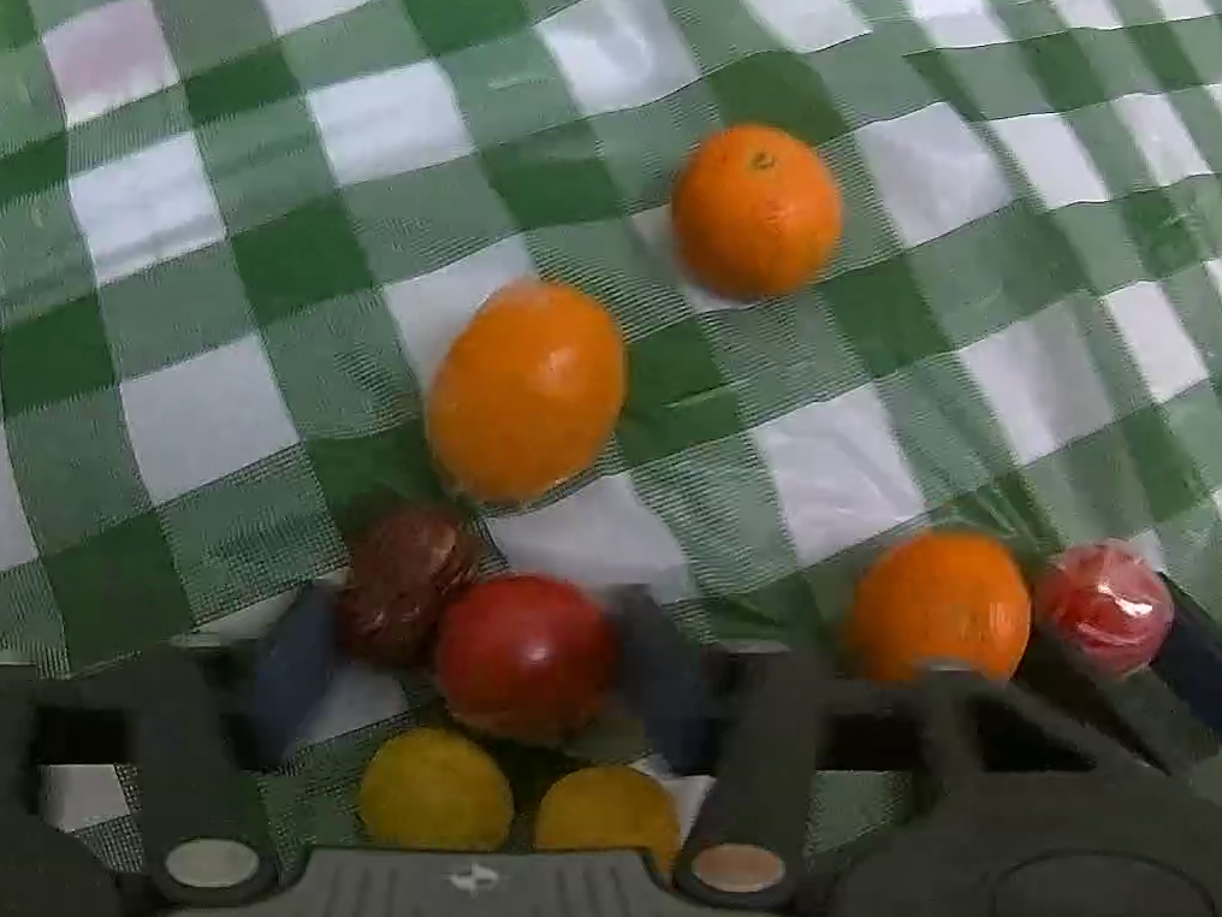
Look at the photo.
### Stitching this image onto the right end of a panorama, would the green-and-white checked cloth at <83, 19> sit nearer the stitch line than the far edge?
yes

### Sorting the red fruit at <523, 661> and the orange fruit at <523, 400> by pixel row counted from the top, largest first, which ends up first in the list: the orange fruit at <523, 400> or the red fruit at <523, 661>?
the red fruit

